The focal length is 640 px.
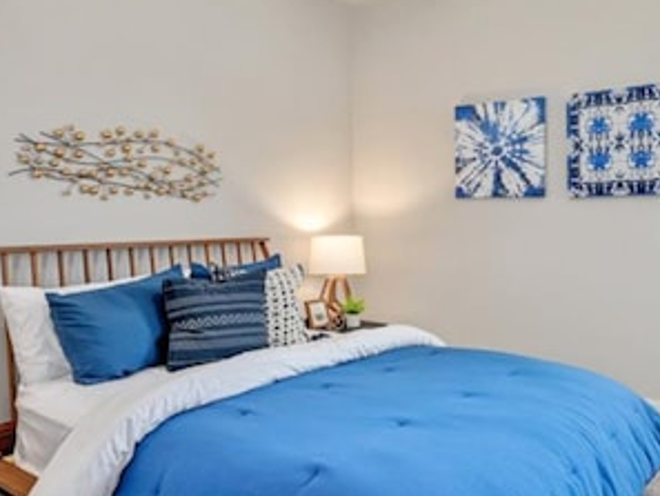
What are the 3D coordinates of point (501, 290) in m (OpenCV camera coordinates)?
(1.12, 0.27, 4.08)

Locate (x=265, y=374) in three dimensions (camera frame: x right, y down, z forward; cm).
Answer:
(-22, 46, 242)

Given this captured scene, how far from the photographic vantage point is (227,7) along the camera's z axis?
3.93 metres

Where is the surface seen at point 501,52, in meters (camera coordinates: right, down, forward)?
(1.11, -1.27, 3.99)

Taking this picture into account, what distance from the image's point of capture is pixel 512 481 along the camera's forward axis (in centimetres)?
163

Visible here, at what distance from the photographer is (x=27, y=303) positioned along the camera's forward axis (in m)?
2.83

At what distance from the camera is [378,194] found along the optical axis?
471 cm

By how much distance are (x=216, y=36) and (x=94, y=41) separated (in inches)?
31.3

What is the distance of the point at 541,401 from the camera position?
212 cm

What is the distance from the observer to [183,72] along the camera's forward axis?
12.2 feet

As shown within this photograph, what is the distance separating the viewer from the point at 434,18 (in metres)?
4.32

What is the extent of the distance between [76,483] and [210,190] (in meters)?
2.19

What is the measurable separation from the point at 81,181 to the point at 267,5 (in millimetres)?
1729

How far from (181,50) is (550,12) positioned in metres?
2.20

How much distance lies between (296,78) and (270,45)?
12.0 inches

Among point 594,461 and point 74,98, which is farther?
point 74,98

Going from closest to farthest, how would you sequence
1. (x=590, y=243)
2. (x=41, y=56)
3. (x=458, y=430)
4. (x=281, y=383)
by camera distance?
(x=458, y=430)
(x=281, y=383)
(x=41, y=56)
(x=590, y=243)

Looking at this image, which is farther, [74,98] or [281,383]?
[74,98]

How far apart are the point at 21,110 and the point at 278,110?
1643 mm

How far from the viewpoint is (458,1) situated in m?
4.18

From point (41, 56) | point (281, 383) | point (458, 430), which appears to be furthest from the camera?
point (41, 56)

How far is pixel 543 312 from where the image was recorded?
3892 mm

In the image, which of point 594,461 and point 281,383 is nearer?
point 594,461
